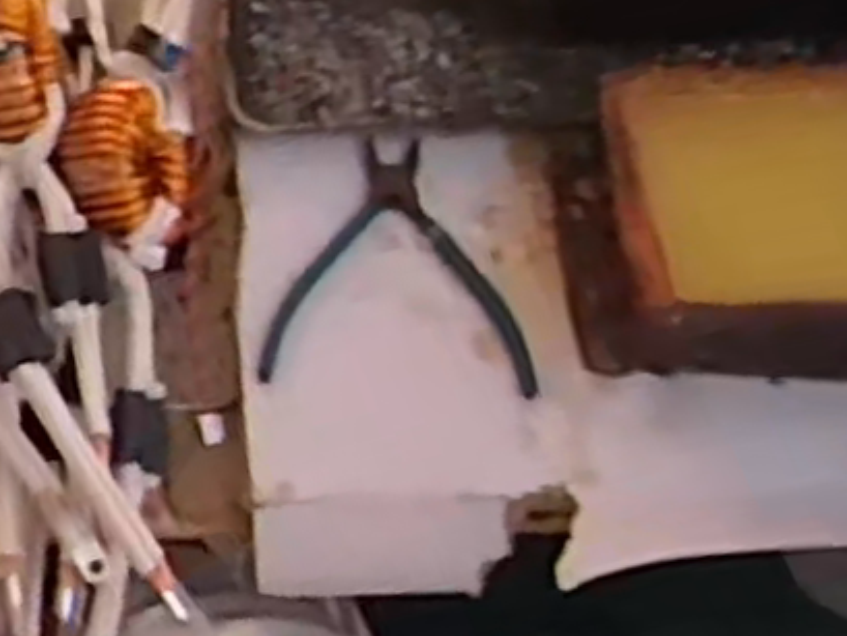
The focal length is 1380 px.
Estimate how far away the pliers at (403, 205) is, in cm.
67.0
